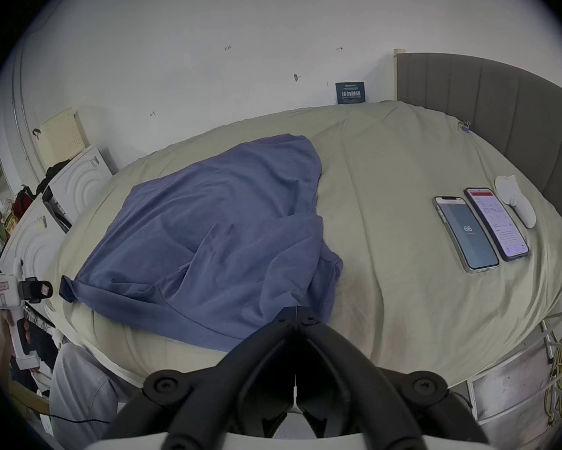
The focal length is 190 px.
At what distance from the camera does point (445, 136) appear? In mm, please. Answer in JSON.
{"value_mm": 362}

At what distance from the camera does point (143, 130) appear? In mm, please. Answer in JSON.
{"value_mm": 1048}

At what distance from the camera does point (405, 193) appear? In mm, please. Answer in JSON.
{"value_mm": 268}

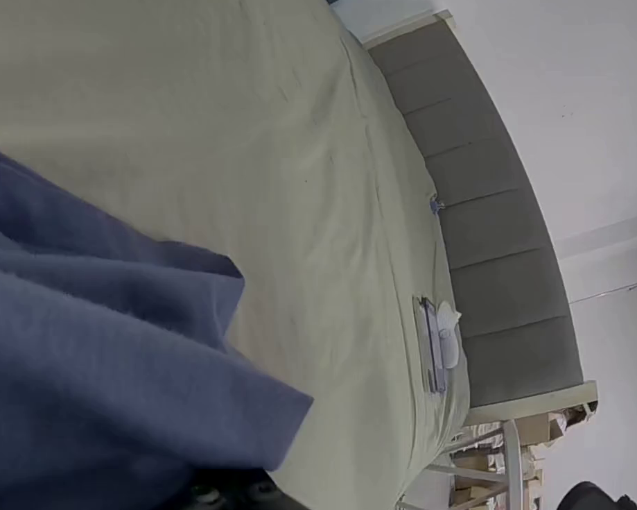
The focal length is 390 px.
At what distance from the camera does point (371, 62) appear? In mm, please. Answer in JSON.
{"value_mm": 1099}

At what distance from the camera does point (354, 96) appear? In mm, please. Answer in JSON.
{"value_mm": 610}

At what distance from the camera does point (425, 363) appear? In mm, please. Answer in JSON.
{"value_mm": 576}

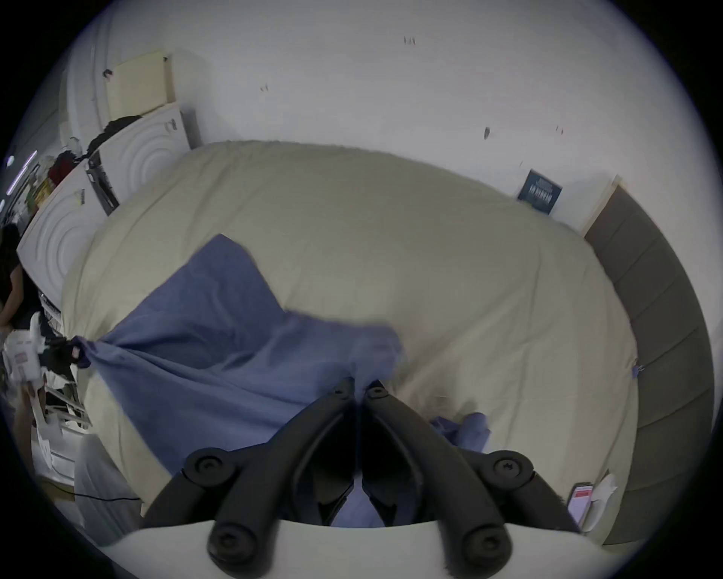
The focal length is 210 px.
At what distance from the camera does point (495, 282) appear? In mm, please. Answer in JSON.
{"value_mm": 347}

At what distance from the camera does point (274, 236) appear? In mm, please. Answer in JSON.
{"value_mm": 375}

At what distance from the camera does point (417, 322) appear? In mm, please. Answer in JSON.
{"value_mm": 294}

